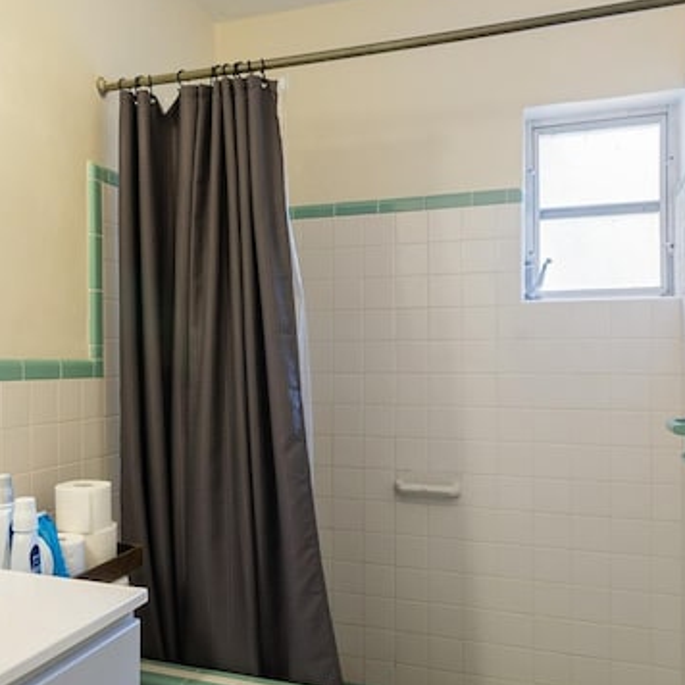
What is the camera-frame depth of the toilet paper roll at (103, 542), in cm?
166.0
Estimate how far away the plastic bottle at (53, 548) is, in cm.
151.3
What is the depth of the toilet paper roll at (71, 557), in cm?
160.3
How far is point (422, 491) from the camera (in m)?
2.555
